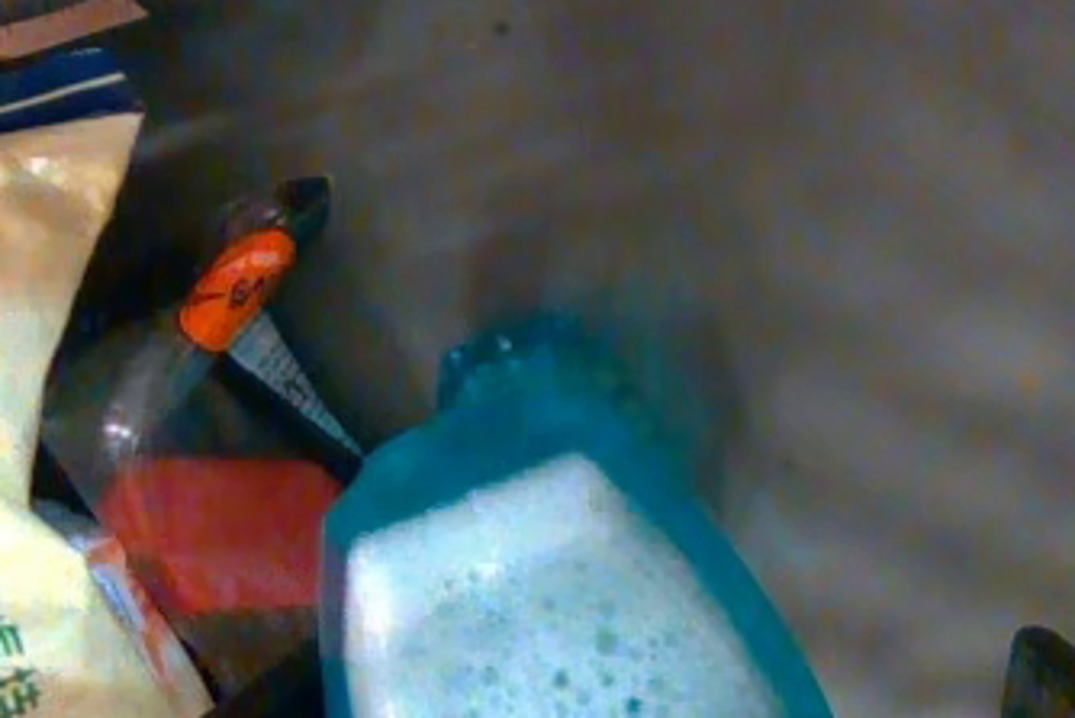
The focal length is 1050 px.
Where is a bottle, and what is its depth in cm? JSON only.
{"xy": [564, 661], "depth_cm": 7.1}
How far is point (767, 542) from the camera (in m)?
0.21
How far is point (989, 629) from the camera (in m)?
0.22
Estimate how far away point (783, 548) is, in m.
0.21
